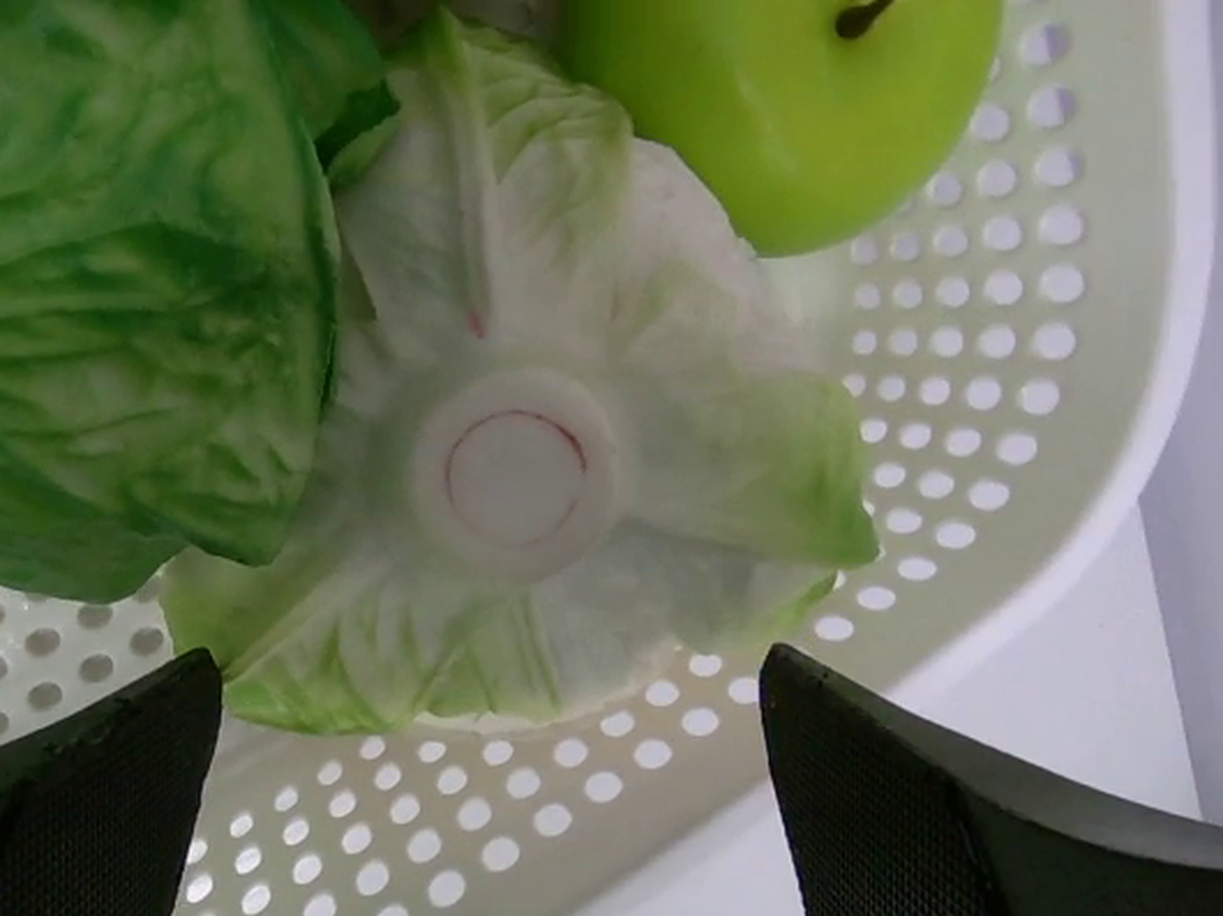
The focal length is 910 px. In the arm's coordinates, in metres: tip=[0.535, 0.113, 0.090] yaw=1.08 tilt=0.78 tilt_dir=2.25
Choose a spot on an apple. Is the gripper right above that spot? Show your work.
Apple: at (808, 109)
Where the gripper would land: (477, 659)
Error right in the image ≈ 0.062 m
Error up in the image ≈ 0.092 m
Image right, in the arm's axes = (cos(yaw), sin(yaw)) = (cos(1.08), sin(1.08)) = (0.471, 0.882)
Image up, in the arm's axes = (-sin(yaw), cos(yaw)) = (-0.882, 0.471)
Move = error right × image right + error up × image up = 0.062 × (0.471, 0.882) + 0.092 × (-0.882, 0.471) = (-0.052, 0.098) m
Goal = tip + move = (0.535, 0.113) + (-0.052, 0.098) = (0.483, 0.211) m
Distance to move = √((-0.052)² + 0.098²) = 0.111 m
Lined up (within 0.02 m)? 0.111 ≥ 0.02, so no
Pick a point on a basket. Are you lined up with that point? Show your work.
Basket: at (1009, 328)
Where the gripper would land: (477, 659)
Error right in the image ≈ 0.121 m
Error up in the image ≈ 0.057 m
Image right, in the arm's axes = (cos(yaw), sin(yaw)) = (cos(1.08), sin(1.08)) = (0.471, 0.882)
Image up, in the arm's axes = (-sin(yaw), cos(yaw)) = (-0.882, 0.471)
Move = error right × image right + error up × image up = 0.121 × (0.471, 0.882) + 0.057 × (-0.882, 0.471) = (0.007, 0.134) m
Goal = tip + move = (0.535, 0.113) + (0.007, 0.134) = (0.542, 0.247) m
Distance to move = √(0.007² + 0.134²) = 0.134 m
Lined up (within 0.02 m)? 0.134 ≥ 0.02, so no
